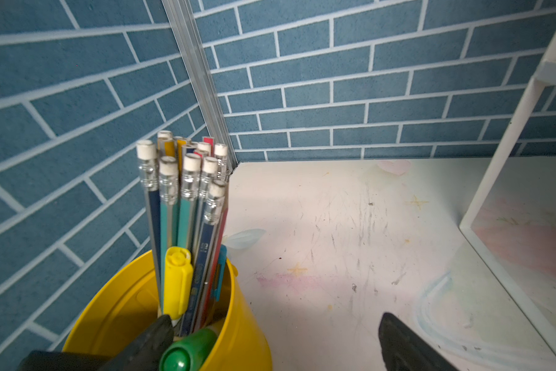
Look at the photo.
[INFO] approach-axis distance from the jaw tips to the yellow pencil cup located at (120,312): 3.2cm
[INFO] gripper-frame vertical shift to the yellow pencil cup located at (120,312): 4.1cm down
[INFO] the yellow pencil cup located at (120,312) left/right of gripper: left
